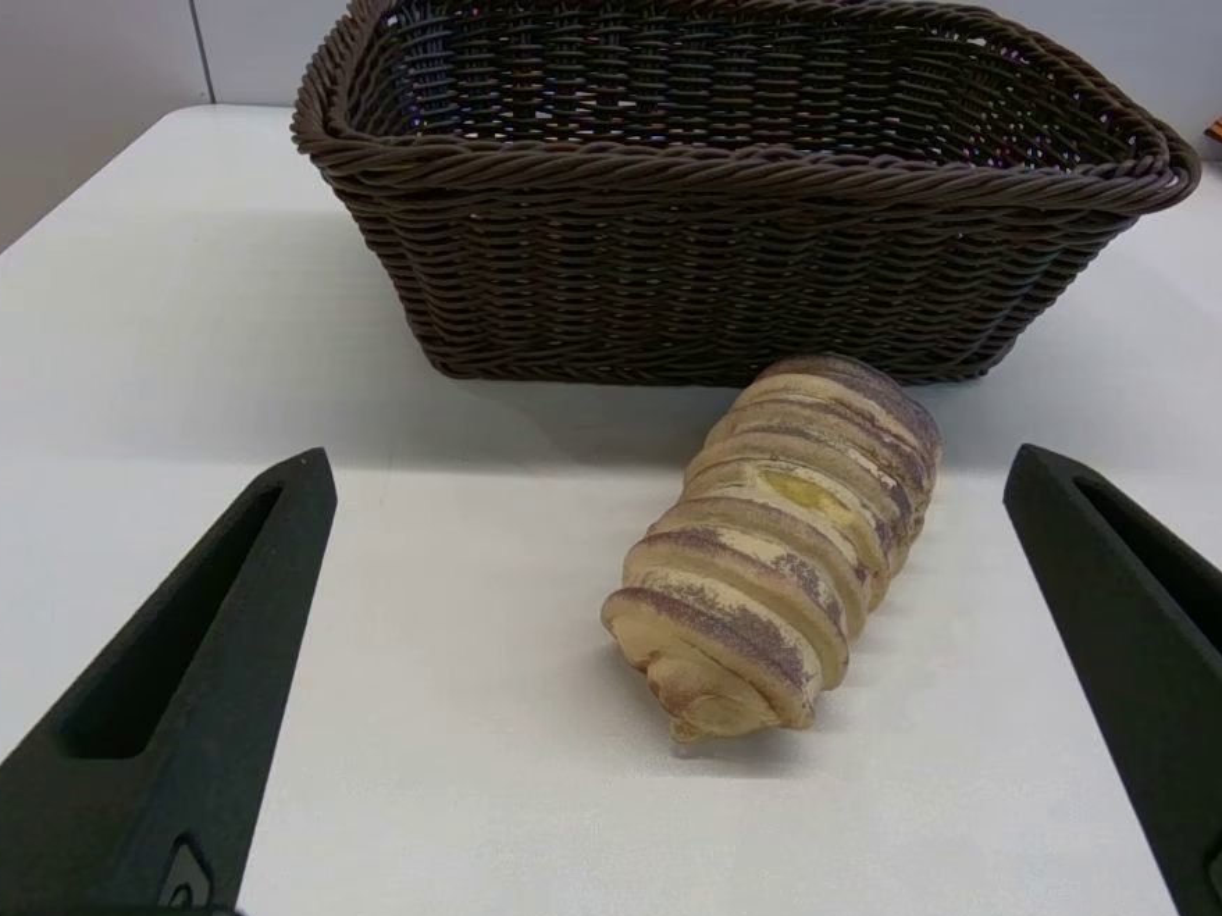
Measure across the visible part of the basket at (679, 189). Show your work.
Physical size ~ 26.5 cm
Edge pixels: (337, 192), (1189, 192)
Apparent size = 1189 - 337 = 852 px
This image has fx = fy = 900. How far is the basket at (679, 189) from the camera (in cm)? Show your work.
Depth = focal length * physical size / apparent size = 900 * 26.5 / 852 = 28.0 cm
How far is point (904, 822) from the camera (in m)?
0.22
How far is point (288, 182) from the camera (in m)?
0.50
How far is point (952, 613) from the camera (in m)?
0.27
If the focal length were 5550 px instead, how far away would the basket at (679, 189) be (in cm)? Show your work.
Depth = focal length * physical size / apparent size = 5550 * 26.5 / 852 = 172.6 cm
